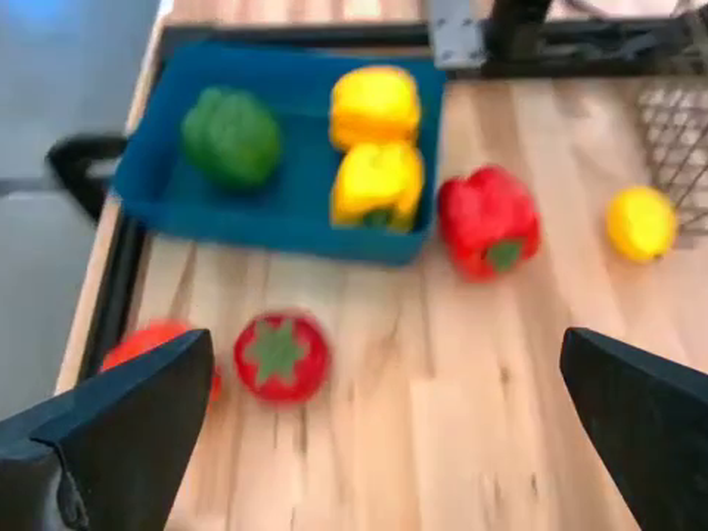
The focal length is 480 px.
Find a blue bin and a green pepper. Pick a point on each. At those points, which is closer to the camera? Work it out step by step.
Blue bin: pixel (164, 183), depth ≈ 43.9 cm
Green pepper: pixel (232, 136), depth ≈ 38.6 cm
Depths: 38.6 < 43.9
Closer: green pepper
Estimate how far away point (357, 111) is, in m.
0.409
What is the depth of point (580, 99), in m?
0.499
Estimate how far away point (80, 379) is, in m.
0.351
